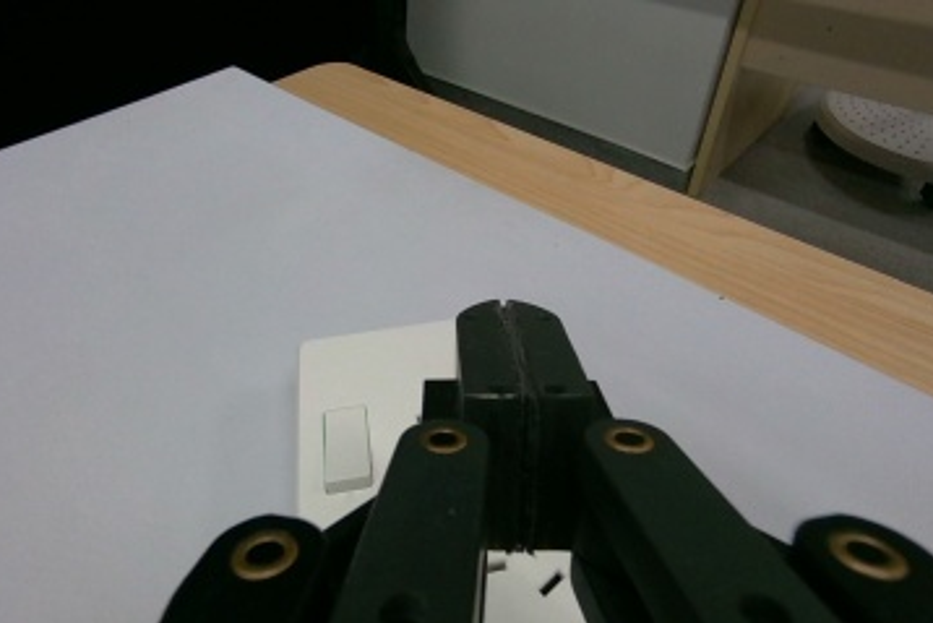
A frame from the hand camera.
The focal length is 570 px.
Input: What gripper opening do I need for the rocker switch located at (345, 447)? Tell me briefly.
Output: The true width of the rocker switch located at (345, 447) is 1.4 cm.
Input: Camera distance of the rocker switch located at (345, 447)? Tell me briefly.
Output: The estimated depth of the rocker switch located at (345, 447) from the camera is 17.4 cm.
